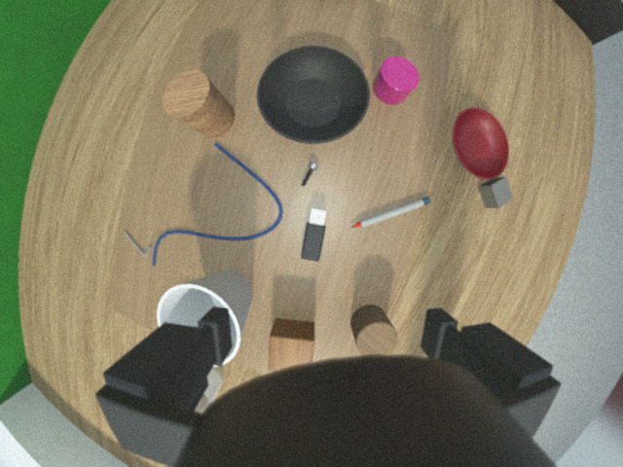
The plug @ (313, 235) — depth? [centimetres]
About 28.6 cm from the camera.
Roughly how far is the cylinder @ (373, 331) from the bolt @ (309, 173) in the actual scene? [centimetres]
Close to 18.8 cm.
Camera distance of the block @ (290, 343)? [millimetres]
267 mm from the camera.
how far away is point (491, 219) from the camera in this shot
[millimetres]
That's 299 mm.
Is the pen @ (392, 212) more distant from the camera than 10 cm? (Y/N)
Y
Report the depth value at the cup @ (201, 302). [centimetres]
Close to 28.6 cm.
